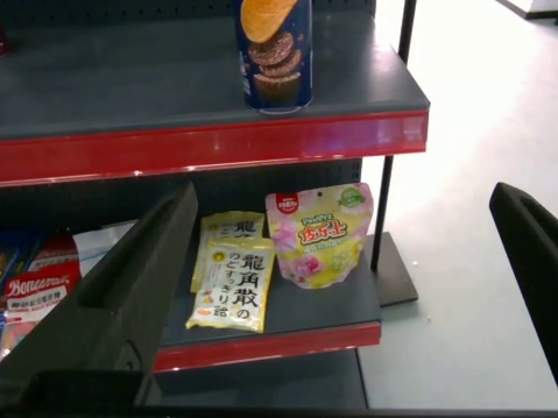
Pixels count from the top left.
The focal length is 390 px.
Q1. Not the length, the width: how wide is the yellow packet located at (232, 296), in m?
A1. 0.120 m

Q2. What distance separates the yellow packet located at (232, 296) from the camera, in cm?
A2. 68.7 cm

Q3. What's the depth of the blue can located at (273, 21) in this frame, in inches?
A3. 11.7 in

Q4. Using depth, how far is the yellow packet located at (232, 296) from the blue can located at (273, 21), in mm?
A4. 505 mm

